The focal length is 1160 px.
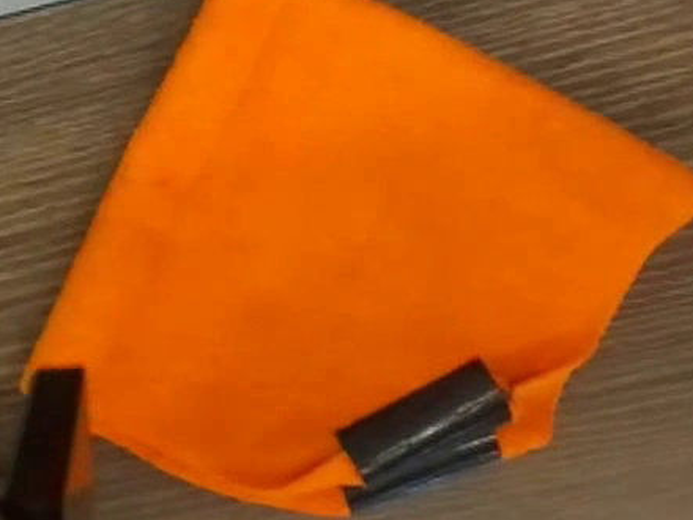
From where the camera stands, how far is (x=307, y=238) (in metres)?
0.333

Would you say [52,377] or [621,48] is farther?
[621,48]

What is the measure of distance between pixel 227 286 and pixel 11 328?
7.3 centimetres

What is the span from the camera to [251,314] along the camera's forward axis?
337 mm

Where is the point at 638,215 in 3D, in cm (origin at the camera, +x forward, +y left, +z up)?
(32.9, -7.9, 1.2)

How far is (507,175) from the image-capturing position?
0.327 m

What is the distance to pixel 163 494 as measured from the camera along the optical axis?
370 mm

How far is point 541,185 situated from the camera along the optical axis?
12.90 inches

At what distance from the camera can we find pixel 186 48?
1.063 feet

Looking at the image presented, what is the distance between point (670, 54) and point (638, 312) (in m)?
0.080

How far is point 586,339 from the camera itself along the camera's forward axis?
1.104 feet

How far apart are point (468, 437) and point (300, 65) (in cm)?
11.2

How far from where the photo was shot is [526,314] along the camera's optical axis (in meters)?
0.335

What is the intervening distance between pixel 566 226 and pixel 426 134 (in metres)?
0.046

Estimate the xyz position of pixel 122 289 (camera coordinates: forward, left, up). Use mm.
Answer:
(335, 66, -9)

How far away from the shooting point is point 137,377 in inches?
13.36

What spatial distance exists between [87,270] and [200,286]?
0.034 m

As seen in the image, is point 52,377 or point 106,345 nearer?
point 52,377

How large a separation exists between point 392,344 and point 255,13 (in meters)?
0.102

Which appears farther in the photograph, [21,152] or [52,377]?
[21,152]

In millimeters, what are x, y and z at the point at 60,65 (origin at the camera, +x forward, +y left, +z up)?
(333, 84, 57)
